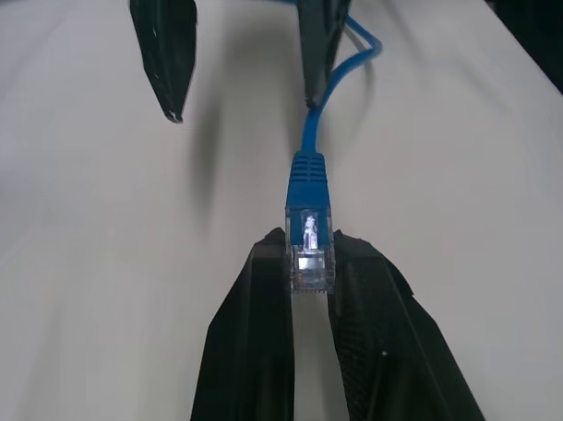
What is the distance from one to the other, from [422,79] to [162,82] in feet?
0.533

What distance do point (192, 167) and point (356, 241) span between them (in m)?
0.128

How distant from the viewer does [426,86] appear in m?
0.212

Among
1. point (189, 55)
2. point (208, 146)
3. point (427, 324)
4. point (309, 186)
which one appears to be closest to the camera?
point (427, 324)

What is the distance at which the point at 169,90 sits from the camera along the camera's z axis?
0.373 ft

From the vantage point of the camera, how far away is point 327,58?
107mm

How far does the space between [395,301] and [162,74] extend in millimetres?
94

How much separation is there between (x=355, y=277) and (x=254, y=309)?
0.021 metres

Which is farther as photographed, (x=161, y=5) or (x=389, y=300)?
(x=161, y=5)

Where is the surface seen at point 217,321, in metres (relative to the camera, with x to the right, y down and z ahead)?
(-0.012, 0.021, 0.069)

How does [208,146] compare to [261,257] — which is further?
[208,146]

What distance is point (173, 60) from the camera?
0.117 metres

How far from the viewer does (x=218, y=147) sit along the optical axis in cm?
19.9

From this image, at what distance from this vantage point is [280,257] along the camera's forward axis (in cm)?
8.1

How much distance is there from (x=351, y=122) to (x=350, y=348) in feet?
0.503

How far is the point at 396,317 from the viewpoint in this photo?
0.065 meters

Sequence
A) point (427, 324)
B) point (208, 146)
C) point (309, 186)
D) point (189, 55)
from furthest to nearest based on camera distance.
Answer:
point (208, 146)
point (189, 55)
point (309, 186)
point (427, 324)

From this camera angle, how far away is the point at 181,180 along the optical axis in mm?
192

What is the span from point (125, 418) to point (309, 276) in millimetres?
93

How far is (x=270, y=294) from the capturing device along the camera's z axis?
6.8cm

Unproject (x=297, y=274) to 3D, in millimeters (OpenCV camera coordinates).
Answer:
(4, 15, 86)

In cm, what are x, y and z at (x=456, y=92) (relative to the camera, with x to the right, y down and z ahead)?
(9.9, -6.7, 20.7)

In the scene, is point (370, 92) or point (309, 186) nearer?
point (309, 186)
